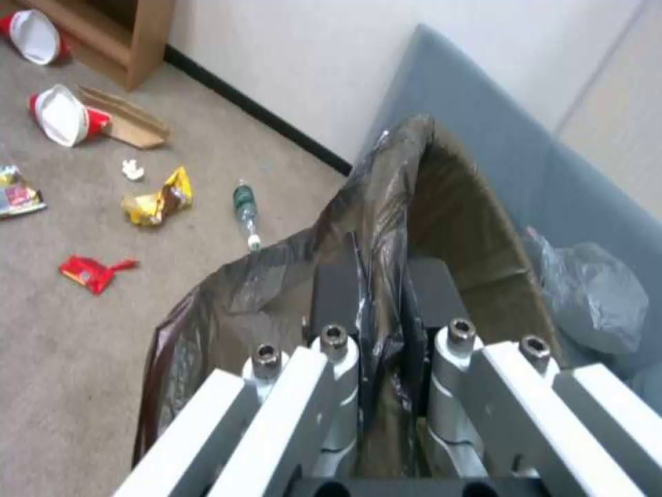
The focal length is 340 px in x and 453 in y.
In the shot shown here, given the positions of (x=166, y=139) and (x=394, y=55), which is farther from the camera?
(x=394, y=55)

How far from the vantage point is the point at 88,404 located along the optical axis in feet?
1.598

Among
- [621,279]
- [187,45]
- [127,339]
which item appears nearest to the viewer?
[127,339]

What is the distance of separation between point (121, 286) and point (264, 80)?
0.891 meters

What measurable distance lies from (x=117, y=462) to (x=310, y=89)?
114.1 centimetres

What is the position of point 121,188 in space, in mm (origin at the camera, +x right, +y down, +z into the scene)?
(-478, -108, 765)

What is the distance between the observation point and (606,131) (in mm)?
1223

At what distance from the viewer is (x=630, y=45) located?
4.072 ft

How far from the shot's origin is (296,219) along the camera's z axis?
1.088m

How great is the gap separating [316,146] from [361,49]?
0.344m

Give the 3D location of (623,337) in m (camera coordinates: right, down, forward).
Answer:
(0.628, 0.138, 0.718)

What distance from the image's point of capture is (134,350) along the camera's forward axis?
56.9cm

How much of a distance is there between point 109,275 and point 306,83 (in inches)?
36.74

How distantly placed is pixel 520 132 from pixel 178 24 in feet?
4.210

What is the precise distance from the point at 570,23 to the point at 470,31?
377 mm

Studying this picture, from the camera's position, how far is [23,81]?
0.795m

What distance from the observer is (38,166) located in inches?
26.77

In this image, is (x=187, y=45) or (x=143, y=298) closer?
(x=143, y=298)

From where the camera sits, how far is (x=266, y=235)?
961 mm

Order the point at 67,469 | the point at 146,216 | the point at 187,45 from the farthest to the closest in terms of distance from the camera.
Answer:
the point at 187,45
the point at 146,216
the point at 67,469

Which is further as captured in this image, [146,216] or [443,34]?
[443,34]

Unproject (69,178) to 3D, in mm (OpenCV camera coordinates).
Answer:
(-549, -115, 704)

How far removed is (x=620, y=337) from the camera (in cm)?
71.7
